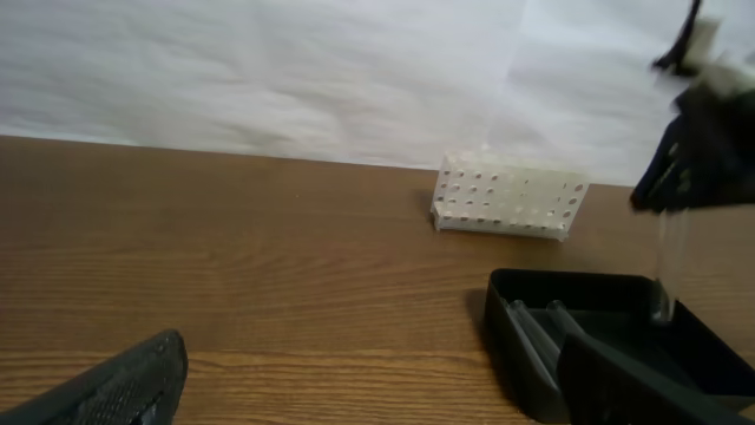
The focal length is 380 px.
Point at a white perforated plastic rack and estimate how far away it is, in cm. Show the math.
Position in the image: (501, 194)
Edges: (436, 188), (580, 201)
Size in pixels = sqrt((580 - 436)**2 + (201 - 188)**2) = 145 px
True size ~ 19.2 cm
Depth = focal length * true size / size in pixels = 380 * 19.2 / 145 = 50.3 cm
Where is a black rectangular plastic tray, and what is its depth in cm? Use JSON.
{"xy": [680, 348], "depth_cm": 34.2}
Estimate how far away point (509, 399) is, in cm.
29.0
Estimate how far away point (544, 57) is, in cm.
57.8
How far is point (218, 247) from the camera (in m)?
0.400
